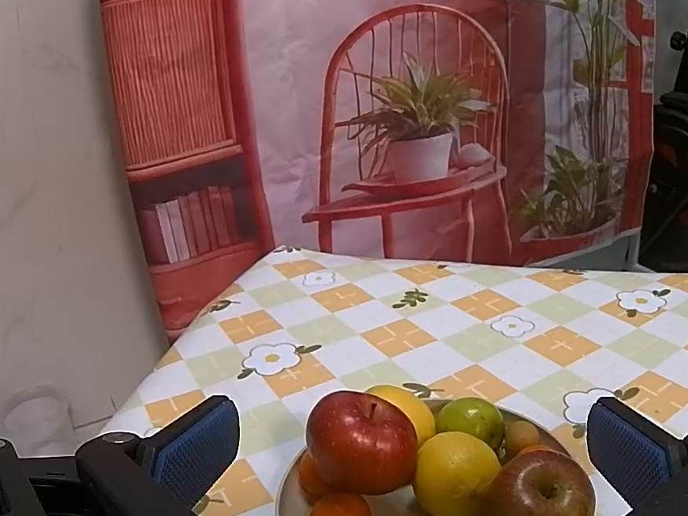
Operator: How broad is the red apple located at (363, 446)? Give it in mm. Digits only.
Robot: 66
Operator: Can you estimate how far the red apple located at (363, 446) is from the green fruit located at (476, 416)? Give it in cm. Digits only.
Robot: 10.0
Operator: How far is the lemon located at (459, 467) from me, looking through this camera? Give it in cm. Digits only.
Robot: 33.0
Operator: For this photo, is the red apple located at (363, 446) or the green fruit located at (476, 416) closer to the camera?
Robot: red apple
